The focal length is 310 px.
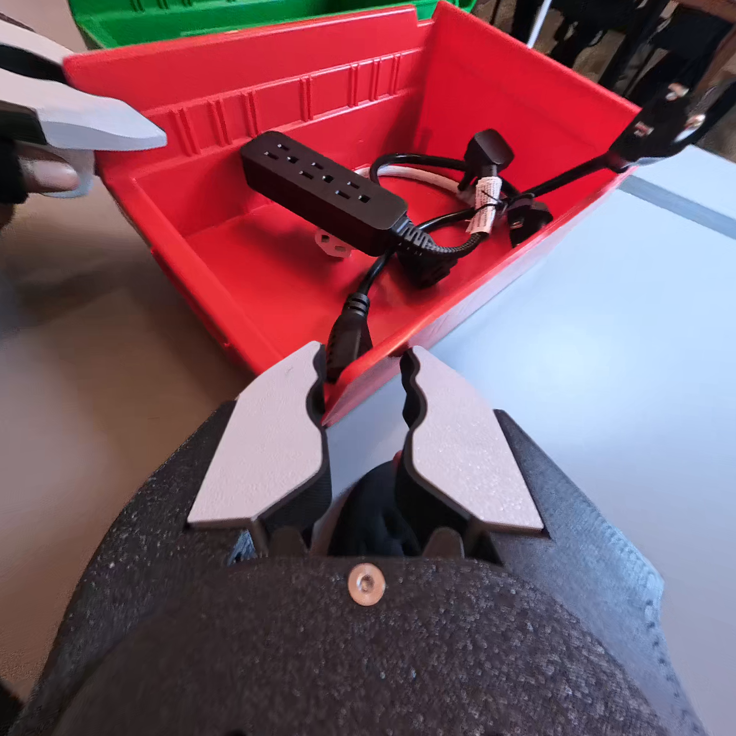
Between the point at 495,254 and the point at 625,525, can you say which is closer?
the point at 625,525

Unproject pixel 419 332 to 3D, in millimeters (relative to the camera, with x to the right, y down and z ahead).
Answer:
(22, -15, 132)

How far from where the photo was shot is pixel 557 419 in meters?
0.21

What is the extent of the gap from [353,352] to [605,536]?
120 mm

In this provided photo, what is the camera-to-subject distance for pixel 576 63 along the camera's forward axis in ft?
7.56

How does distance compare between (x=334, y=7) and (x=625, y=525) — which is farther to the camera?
(x=334, y=7)

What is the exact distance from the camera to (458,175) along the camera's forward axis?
303mm

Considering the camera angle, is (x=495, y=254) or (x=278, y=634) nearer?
(x=278, y=634)

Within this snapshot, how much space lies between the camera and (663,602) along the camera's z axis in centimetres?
17.0

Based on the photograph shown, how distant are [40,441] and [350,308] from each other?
0.602ft

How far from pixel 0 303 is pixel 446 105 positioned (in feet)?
1.23

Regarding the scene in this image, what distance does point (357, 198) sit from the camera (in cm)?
19.9

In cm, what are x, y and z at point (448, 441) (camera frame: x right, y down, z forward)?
(2.1, 1.9, 8.0)

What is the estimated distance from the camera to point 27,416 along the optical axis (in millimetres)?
171

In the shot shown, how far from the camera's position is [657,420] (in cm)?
22.2

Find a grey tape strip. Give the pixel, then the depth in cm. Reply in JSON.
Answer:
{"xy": [677, 203], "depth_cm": 35.5}

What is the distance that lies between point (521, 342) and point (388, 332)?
0.343ft

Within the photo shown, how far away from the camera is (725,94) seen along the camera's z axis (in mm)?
1224
